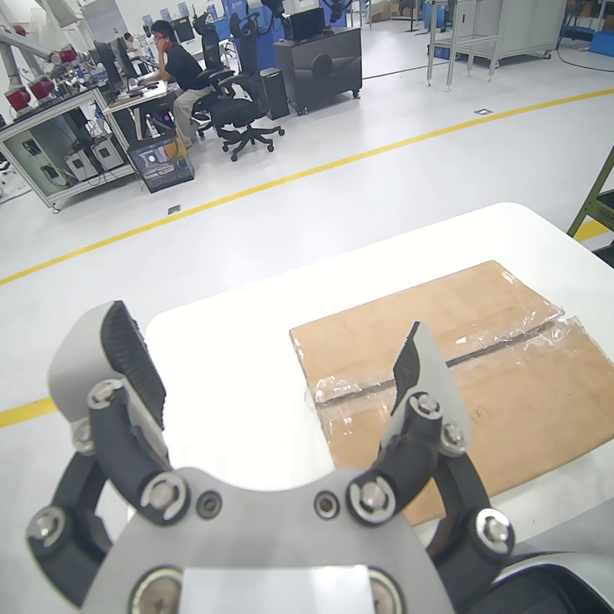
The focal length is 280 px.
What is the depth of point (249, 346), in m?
0.58
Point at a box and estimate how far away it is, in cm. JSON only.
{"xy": [534, 376], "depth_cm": 27.3}
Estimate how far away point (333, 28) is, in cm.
292.8
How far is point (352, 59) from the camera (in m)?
2.94
